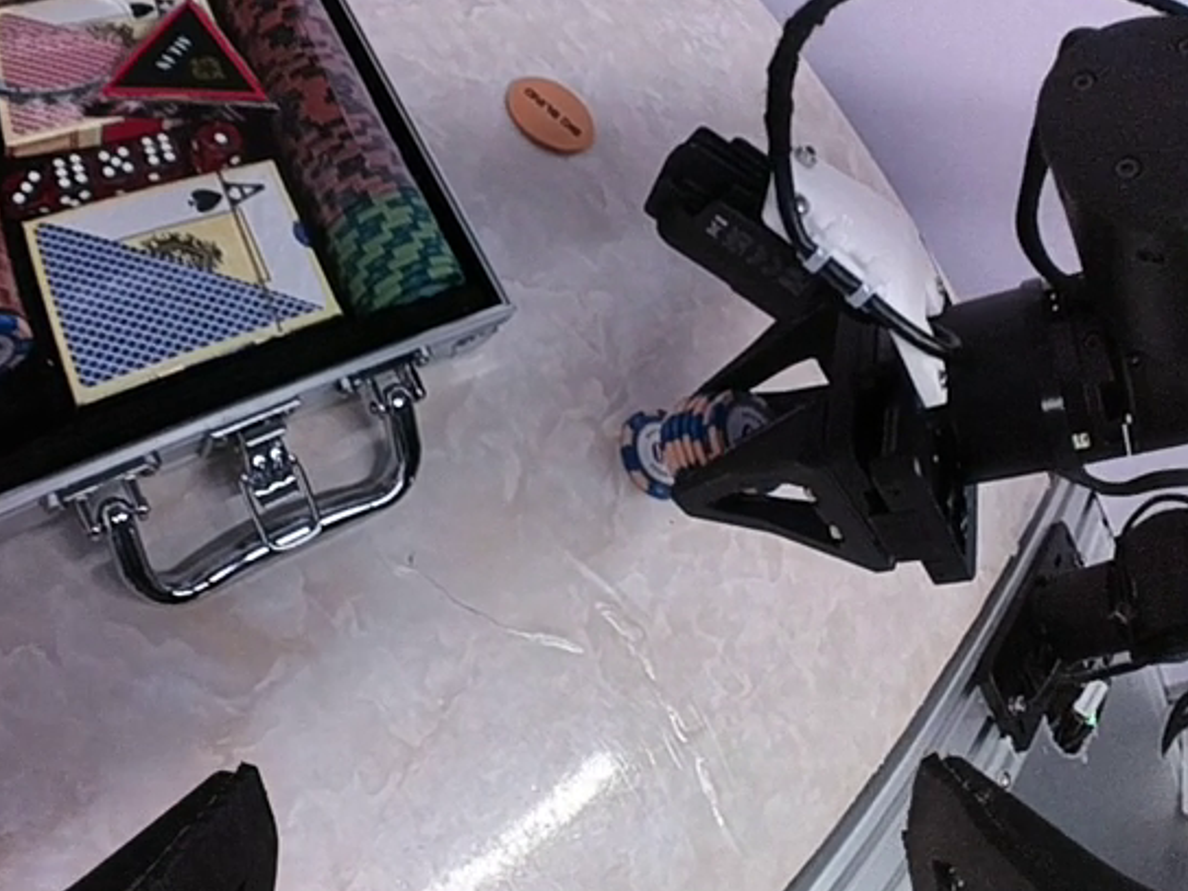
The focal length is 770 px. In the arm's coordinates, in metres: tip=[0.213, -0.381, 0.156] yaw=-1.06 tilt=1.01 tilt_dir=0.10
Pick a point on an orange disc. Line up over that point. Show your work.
Orange disc: at (548, 114)
Spot straight below the gripper: (324, 782)
Error right in the image ≈ 0.073 m
Error up in the image ≈ 0.303 m
Image right, in the arm's axes = (cos(yaw), sin(yaw)) = (cos(-1.06), sin(-1.06)) = (0.489, -0.872)
Image up, in the arm's axes = (-sin(yaw), cos(yaw)) = (0.872, 0.489)
Move = error right × image right + error up × image up = 0.073 × (0.489, -0.872) + 0.303 × (0.872, 0.489) = (0.300, 0.085) m
Goal = tip + move = (0.213, -0.381) + (0.300, 0.085) = (0.513, -0.296) m
Distance to move = √(0.300² + 0.085²) = 0.312 m
Already lined up (within 0.02 m)? 0.312 ≥ 0.02, so no
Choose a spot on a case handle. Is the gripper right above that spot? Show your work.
Case handle: at (292, 515)
Spot straight below the gripper: (324, 782)
Error right in the image ≈ -0.018 m
Error up in the image ≈ 0.078 m
Image right, in the arm's axes = (cos(yaw), sin(yaw)) = (cos(-1.06), sin(-1.06)) = (0.489, -0.872)
Image up, in the arm's axes = (-sin(yaw), cos(yaw)) = (0.872, 0.489)
Move = error right × image right + error up × image up = -0.018 × (0.489, -0.872) + 0.078 × (0.872, 0.489) = (0.059, 0.054) m
Goal = tip + move = (0.213, -0.381) + (0.059, 0.054) = (0.272, -0.327) m
Distance to move = √(0.059² + 0.054²) = 0.080 m
Lined up (within 0.02 m)? 0.080 ≥ 0.02, so no
